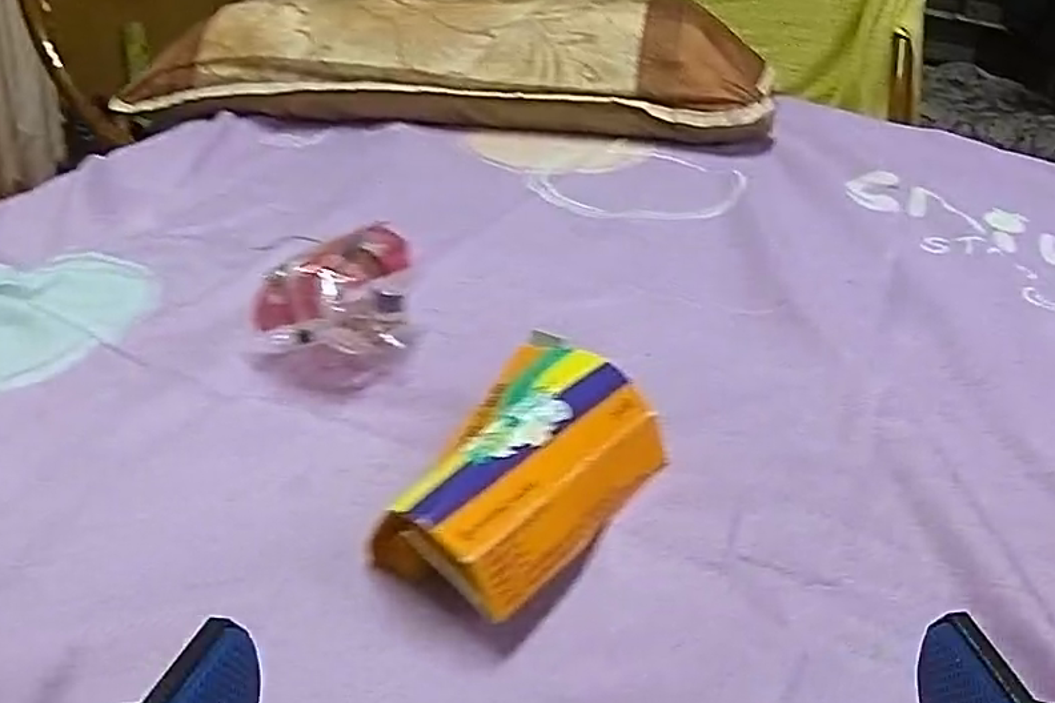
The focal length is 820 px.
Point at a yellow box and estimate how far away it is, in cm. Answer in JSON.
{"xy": [561, 440], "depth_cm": 25.7}
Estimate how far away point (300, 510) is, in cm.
26.5
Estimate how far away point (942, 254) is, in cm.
46.9
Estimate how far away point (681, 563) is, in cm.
25.3
